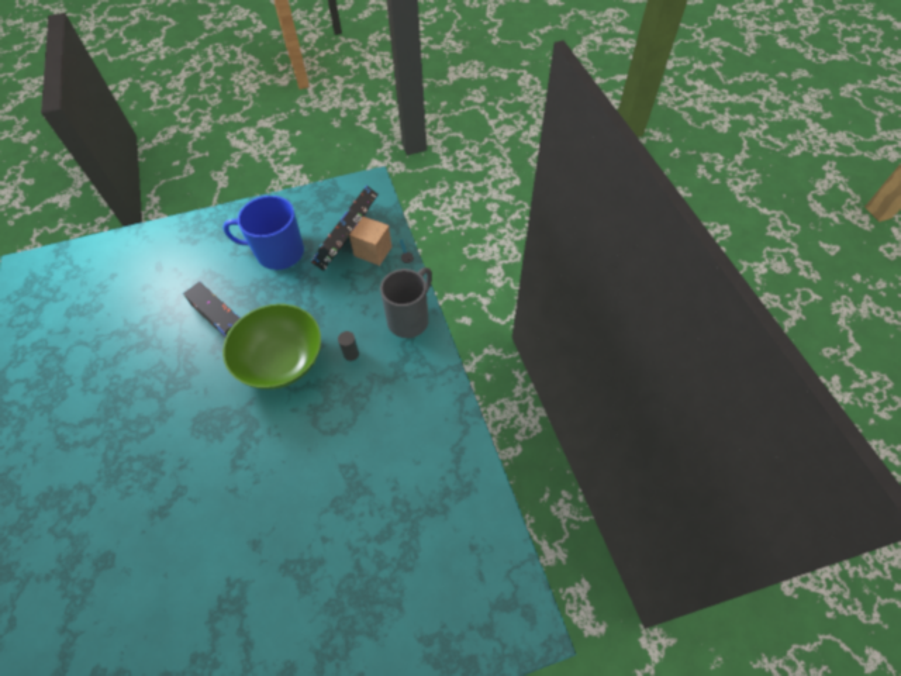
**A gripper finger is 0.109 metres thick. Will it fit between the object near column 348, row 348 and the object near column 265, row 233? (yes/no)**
yes

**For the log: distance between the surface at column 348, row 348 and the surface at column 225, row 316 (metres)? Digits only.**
0.214

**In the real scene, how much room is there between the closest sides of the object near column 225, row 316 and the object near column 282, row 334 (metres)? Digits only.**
0.012

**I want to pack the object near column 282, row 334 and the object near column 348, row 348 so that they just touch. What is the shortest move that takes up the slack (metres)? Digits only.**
0.025

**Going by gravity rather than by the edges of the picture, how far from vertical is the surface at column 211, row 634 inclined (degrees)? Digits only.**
90

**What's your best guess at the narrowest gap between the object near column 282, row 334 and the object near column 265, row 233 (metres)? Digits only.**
0.108

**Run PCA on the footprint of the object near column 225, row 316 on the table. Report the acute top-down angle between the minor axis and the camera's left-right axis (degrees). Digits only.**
47

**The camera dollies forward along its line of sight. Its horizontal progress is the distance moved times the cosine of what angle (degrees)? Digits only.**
58

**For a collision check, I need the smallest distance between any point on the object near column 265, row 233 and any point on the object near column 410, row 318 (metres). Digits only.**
0.200

